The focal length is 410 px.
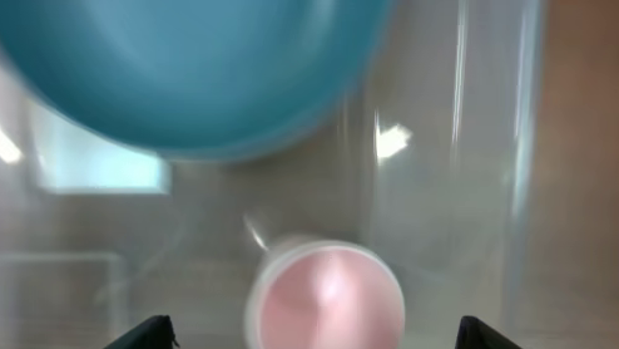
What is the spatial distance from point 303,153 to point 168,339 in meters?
0.188

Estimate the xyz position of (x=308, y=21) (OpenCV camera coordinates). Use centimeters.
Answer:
(0.0, -8.6, 23.4)

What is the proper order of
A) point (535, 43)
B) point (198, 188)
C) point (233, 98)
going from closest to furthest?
point (233, 98), point (198, 188), point (535, 43)

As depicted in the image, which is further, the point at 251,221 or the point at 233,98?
the point at 251,221

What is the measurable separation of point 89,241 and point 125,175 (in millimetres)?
47

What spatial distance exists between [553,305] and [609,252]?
0.064 meters

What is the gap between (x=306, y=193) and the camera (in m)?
0.273

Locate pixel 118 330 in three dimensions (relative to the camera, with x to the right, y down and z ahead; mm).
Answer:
(-123, 100, 259)

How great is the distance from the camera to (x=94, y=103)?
0.207 m

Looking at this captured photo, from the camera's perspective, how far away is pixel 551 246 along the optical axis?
309 mm

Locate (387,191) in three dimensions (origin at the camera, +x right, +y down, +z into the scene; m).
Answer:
(0.055, 0.012, 0.283)

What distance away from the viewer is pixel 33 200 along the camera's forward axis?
24.6 cm

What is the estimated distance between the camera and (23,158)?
0.243m

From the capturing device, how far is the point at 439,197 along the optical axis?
0.951 ft

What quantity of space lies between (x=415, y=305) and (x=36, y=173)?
0.264m

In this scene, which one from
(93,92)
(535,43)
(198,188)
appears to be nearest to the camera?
(93,92)

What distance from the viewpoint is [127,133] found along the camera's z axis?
195 mm

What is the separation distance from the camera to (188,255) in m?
0.263

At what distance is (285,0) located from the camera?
0.237 m

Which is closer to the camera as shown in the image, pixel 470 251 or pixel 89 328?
pixel 89 328

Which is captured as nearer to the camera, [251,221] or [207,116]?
[207,116]

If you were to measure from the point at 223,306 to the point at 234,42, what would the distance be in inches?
6.61

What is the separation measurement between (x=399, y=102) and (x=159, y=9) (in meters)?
0.159
